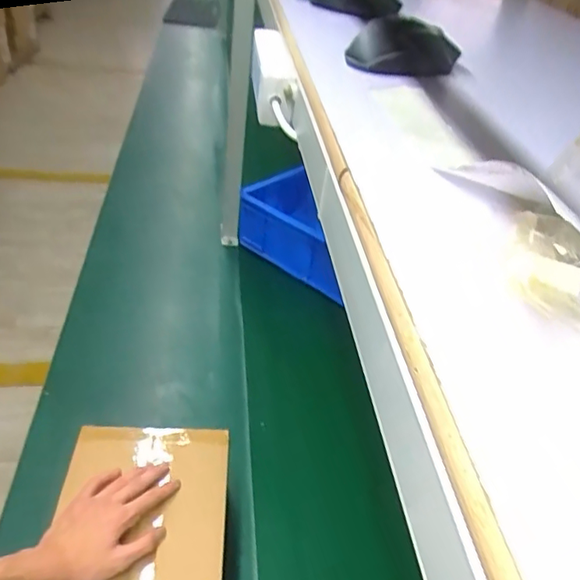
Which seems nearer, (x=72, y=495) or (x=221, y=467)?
(x=72, y=495)

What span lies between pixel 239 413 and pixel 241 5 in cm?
72.3

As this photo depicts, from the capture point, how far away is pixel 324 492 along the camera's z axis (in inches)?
34.26

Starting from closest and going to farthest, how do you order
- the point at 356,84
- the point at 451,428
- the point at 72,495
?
the point at 451,428
the point at 356,84
the point at 72,495

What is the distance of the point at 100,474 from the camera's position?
662mm

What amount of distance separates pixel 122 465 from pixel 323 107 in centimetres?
50.0

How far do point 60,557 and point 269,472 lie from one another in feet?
1.364

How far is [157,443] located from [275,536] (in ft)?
0.935

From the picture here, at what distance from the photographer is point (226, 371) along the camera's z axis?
3.083 ft

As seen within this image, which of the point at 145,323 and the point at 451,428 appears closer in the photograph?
the point at 451,428

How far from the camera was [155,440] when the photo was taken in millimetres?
711

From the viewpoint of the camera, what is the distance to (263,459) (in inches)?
36.25

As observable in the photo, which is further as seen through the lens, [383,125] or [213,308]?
[213,308]

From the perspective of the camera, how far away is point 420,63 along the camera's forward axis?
1.594 feet

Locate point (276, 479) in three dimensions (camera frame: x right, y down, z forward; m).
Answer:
(-0.022, 0.309, 0.898)

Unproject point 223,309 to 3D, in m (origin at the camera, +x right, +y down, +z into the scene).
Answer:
(-0.128, 0.037, 1.051)

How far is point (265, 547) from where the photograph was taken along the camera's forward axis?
862 mm

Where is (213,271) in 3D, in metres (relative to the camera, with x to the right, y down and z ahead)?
(-0.171, -0.041, 1.220)

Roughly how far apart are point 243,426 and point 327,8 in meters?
0.618

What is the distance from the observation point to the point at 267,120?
0.518 meters

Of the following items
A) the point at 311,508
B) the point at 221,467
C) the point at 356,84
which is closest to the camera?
the point at 356,84

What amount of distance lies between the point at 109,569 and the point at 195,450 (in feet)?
0.582

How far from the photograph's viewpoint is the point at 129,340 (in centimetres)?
102.5
